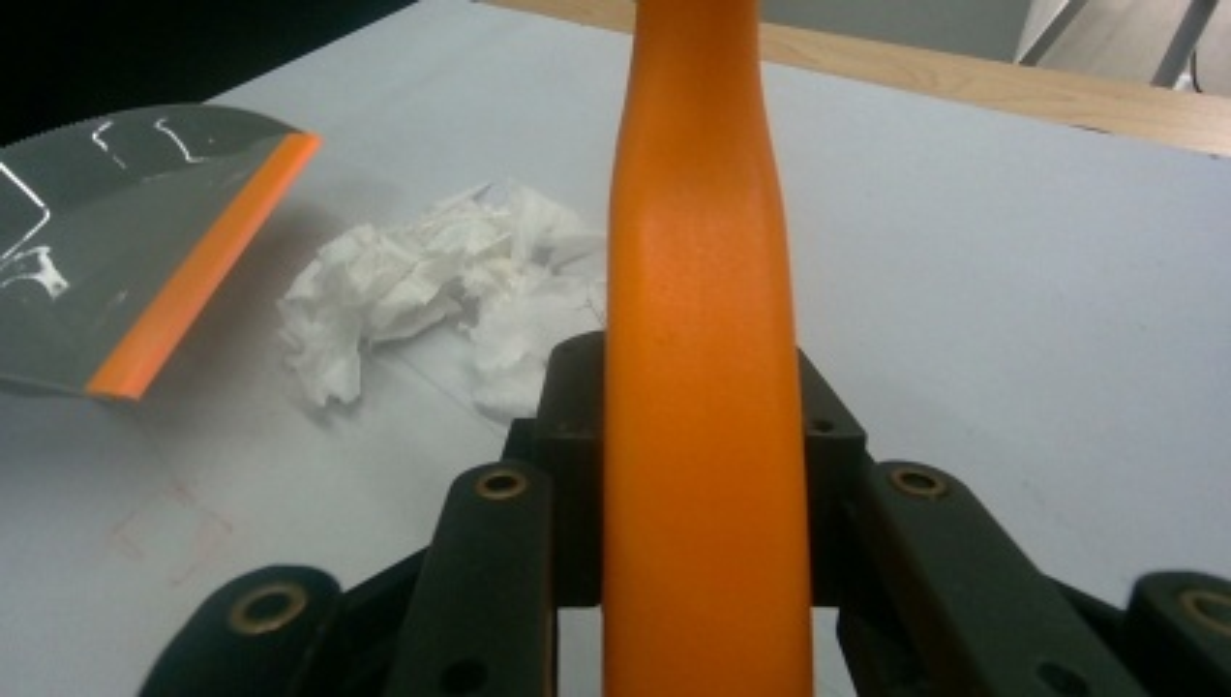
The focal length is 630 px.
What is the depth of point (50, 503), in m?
0.238
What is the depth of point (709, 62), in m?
0.087
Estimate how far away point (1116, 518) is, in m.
0.179
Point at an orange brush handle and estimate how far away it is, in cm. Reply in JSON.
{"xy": [706, 634], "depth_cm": 6.5}
